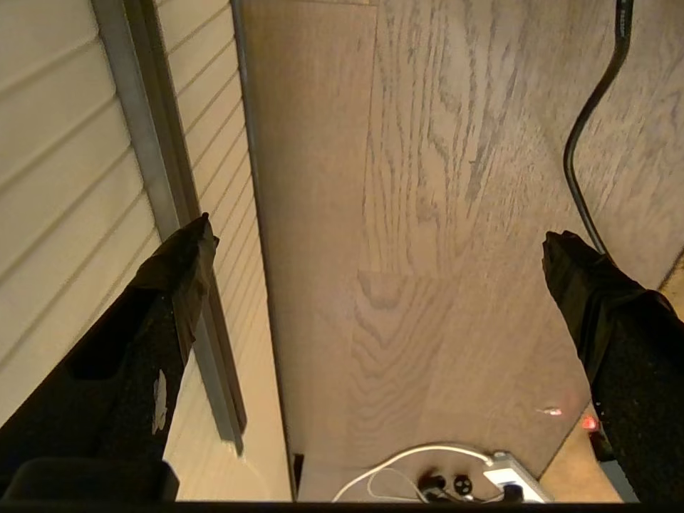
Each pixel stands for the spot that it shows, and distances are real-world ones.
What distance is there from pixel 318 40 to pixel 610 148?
0.970ft

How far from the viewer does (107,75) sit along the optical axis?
0.180 metres

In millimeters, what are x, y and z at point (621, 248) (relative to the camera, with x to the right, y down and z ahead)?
(316, -9, 523)

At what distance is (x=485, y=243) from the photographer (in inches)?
21.24

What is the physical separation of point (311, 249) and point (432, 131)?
204 millimetres

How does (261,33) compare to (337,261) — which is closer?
(261,33)

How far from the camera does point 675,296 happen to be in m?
0.549

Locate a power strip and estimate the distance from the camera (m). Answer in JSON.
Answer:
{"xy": [517, 485], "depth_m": 0.865}

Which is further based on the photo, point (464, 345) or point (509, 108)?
point (464, 345)

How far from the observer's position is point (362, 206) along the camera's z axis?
521 millimetres

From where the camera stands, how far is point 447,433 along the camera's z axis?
32.24 inches

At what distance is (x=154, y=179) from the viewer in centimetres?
21.4

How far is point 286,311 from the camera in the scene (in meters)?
0.650

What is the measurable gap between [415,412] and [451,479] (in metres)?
0.247

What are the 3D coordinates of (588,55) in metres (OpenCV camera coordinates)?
(0.210, -0.172, 0.397)

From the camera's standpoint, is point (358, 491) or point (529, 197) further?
point (358, 491)

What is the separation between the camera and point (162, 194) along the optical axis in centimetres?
21.9

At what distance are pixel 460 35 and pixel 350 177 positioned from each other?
17.2 centimetres
